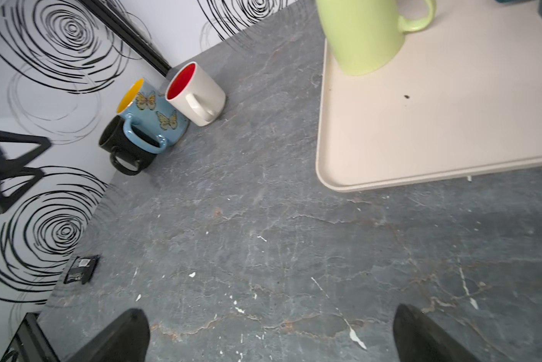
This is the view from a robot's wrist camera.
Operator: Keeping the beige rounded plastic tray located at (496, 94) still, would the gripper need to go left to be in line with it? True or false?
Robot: false
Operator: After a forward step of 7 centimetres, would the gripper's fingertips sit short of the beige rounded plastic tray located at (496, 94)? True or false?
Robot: true
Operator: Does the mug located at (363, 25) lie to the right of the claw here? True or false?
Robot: true
